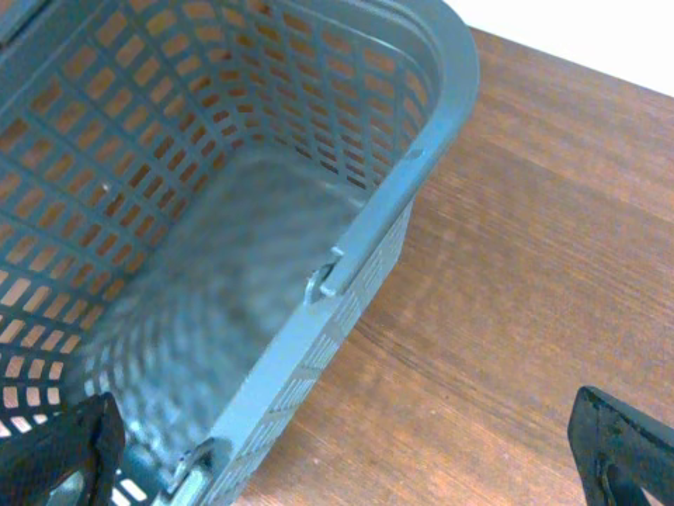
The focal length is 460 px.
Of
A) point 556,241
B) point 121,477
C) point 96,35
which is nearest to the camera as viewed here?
point 96,35

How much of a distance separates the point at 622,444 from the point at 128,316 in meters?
0.499

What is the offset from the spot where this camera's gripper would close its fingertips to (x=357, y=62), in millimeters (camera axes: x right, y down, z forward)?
(12, -165, 219)

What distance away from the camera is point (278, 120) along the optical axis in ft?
1.567

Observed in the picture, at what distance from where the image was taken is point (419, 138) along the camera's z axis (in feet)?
0.739

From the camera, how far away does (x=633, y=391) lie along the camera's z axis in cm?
42.1

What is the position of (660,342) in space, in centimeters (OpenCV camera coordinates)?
(31.5, 8.7, 43.1)

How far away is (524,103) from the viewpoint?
0.542m

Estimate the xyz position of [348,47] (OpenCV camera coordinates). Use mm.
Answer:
(9, -152, 335)

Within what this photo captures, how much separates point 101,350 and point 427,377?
0.341 metres

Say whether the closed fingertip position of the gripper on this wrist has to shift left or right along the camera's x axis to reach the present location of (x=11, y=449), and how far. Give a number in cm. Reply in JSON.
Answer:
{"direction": "left", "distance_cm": 5.3}

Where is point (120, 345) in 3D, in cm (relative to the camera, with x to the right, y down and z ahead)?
(-22.8, 9.7, 48.4)

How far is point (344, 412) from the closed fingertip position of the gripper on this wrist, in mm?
387

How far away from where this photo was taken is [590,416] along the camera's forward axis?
8.5 centimetres

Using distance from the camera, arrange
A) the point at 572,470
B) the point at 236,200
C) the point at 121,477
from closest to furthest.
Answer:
1. the point at 572,470
2. the point at 121,477
3. the point at 236,200

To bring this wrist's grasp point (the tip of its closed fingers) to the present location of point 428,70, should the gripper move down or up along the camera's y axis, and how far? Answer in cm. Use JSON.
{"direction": "up", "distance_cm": 13.9}

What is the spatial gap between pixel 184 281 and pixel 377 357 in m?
0.222

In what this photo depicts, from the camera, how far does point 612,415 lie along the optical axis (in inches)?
3.12

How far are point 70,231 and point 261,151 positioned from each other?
0.711ft

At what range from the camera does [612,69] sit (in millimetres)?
529

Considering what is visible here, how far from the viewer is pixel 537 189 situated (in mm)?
504

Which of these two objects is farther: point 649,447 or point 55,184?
point 55,184

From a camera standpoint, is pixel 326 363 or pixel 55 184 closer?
pixel 55 184

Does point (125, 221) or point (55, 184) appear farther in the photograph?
point (125, 221)

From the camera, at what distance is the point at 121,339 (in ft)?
1.593

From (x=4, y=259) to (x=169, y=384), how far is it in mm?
187

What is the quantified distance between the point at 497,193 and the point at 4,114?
1.494ft
